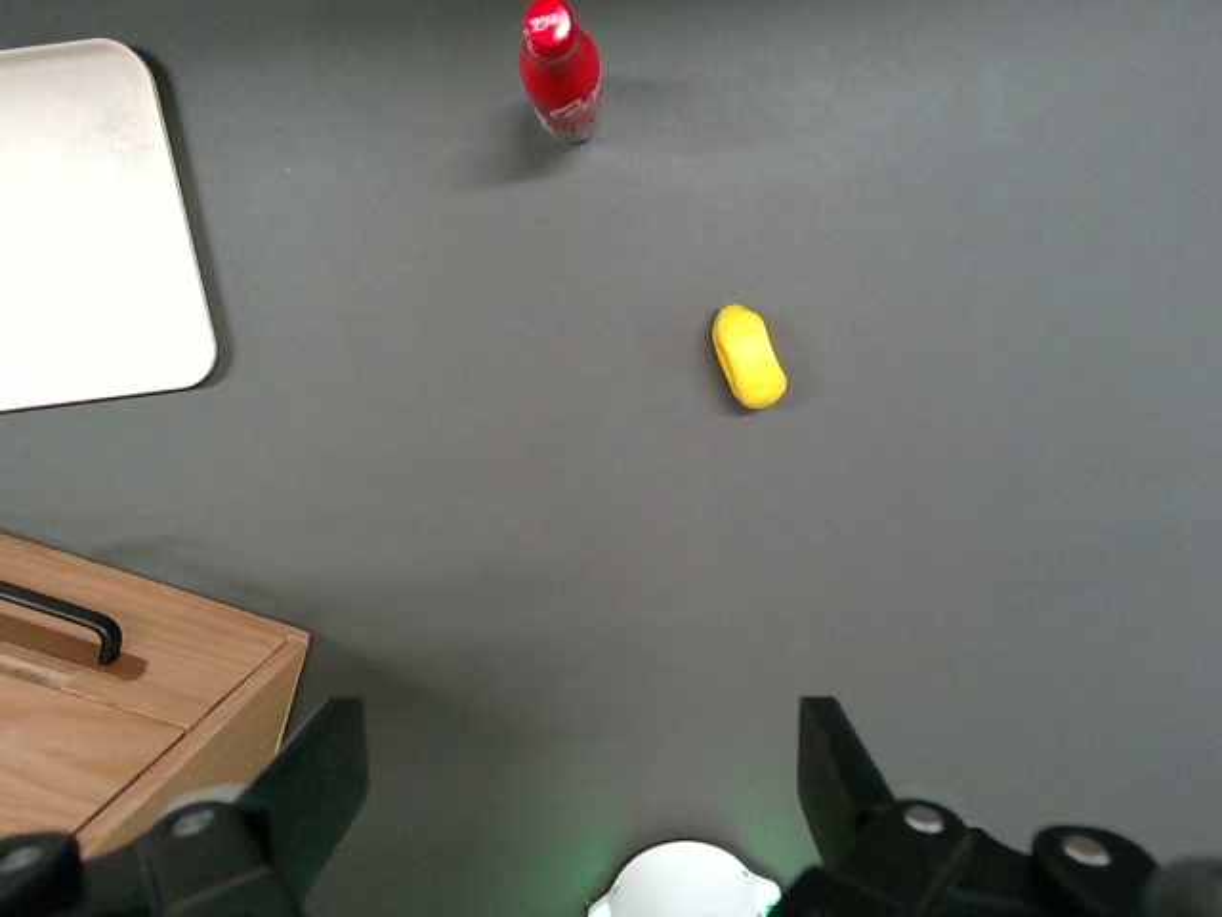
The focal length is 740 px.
**Question:** Which sits further from the lens, the tray or the cabinet?
**Answer:** That's the tray.

**Question:** which one is more distant the lemon or the bottle
**Answer:** the lemon

**Question:** check: width of the lemon < 3 cm? Reply YES or NO.
**Answer:** NO

**Question:** How long is the lemon physically?
**Answer:** 8.5 cm, roughly.

